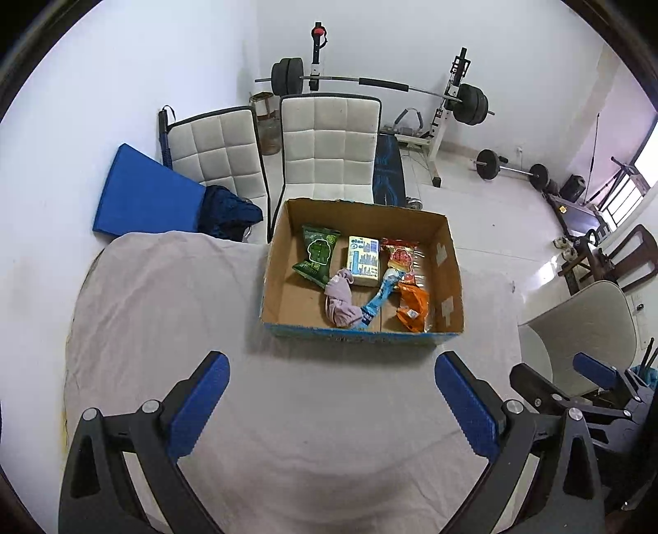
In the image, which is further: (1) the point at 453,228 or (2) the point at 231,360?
(1) the point at 453,228

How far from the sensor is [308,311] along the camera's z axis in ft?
1.565

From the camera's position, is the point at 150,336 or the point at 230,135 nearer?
the point at 150,336

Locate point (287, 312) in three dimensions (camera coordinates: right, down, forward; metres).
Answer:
(-0.083, 0.066, 0.475)

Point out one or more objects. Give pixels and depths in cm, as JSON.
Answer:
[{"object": "orange pack", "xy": [413, 306], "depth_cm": 44.8}, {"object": "open box", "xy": [362, 333], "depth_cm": 36.4}, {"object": "blue mat", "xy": [144, 197], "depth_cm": 61.6}, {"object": "barbell rack", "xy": [383, 84], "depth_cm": 125.1}, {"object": "blue stick pack", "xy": [381, 298], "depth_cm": 45.7}, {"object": "knotted pink sock", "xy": [340, 302], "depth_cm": 44.6}]

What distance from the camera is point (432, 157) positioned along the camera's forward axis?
5.821 ft

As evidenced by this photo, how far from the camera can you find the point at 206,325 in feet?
1.488

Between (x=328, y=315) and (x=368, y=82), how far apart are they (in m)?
1.568

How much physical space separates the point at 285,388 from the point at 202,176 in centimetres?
89.5

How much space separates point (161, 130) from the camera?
0.668 meters

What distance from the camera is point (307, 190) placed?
41.55 inches

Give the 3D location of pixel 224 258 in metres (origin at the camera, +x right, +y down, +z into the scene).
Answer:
(-0.236, -0.044, 0.525)

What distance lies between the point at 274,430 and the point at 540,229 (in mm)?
2393

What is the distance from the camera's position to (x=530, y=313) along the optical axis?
1.254 meters

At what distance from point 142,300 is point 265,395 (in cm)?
35.7

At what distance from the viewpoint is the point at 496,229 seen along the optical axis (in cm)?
155.0

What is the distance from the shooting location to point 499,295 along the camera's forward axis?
1.685ft

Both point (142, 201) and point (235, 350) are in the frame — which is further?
point (142, 201)
